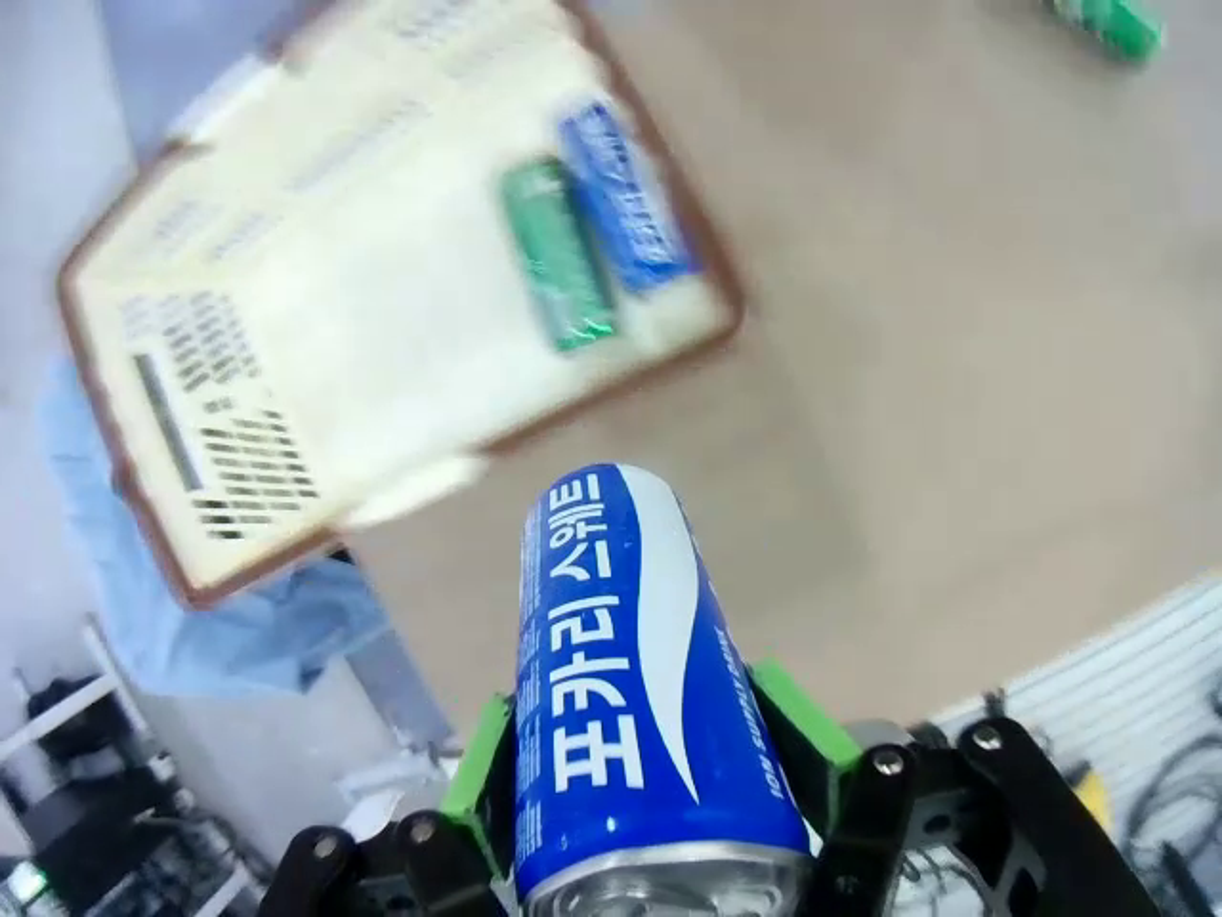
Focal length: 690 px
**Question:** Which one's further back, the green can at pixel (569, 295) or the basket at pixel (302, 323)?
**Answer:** basket

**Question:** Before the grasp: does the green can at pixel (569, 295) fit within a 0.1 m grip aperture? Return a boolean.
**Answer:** true

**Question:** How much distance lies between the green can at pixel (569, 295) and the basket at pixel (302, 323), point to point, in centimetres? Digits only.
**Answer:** 23.3

